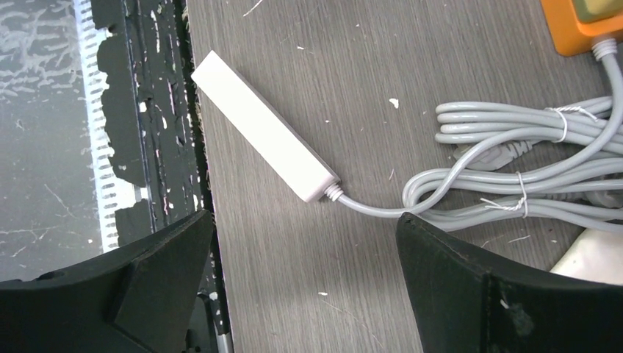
[INFO] the orange socket strip left/right of gripper: right
